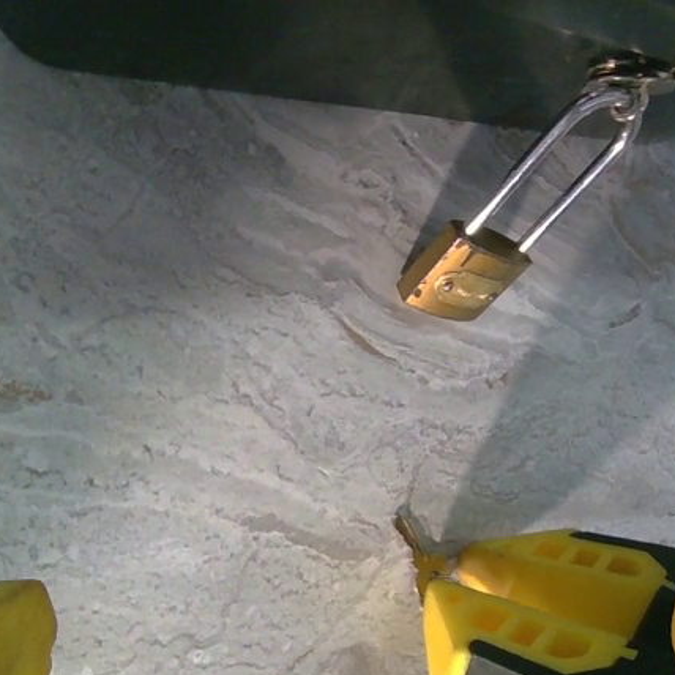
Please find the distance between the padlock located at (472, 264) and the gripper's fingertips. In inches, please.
4.0 in.
